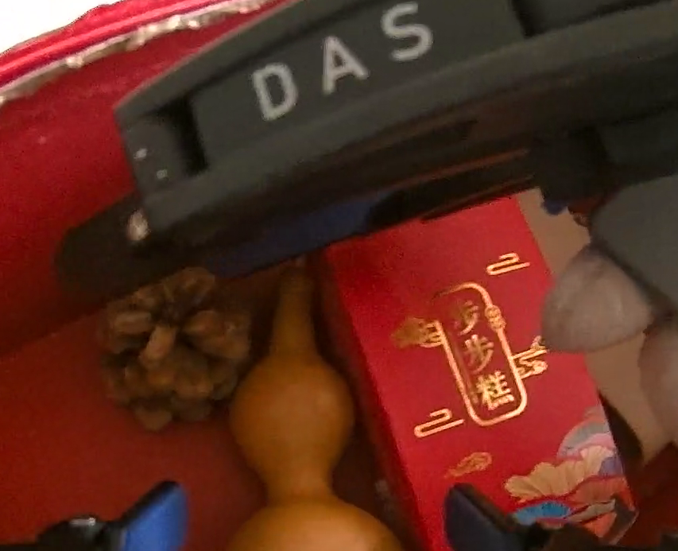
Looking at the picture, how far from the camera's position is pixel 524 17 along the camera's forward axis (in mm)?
55

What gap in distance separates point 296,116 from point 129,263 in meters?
0.066

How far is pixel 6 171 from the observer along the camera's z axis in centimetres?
11.7

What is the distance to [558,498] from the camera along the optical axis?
176 mm

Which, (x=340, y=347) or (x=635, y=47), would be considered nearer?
(x=635, y=47)

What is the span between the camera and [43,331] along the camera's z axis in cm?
19.5

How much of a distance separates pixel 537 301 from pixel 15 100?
0.175 meters

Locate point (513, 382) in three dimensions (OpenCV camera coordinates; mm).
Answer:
(58, 35, 189)

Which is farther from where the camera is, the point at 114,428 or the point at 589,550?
the point at 114,428

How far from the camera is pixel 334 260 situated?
19.2cm

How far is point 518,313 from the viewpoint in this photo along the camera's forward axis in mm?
200

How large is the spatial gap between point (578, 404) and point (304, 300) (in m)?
0.102

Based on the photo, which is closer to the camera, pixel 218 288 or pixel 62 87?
pixel 62 87

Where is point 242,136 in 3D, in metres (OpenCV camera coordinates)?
(-0.011, -0.016, 0.067)

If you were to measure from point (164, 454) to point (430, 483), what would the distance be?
9.3cm

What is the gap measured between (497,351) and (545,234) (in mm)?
69

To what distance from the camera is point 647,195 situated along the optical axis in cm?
9.4

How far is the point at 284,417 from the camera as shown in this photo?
175mm

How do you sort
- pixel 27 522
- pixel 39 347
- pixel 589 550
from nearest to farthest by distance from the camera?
pixel 589 550
pixel 27 522
pixel 39 347

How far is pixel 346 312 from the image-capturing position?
0.186 m

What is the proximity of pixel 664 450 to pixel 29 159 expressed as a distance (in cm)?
24.7

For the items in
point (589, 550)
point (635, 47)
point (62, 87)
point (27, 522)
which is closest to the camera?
point (635, 47)

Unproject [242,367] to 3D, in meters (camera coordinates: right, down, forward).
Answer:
(-0.032, 0.030, 0.192)
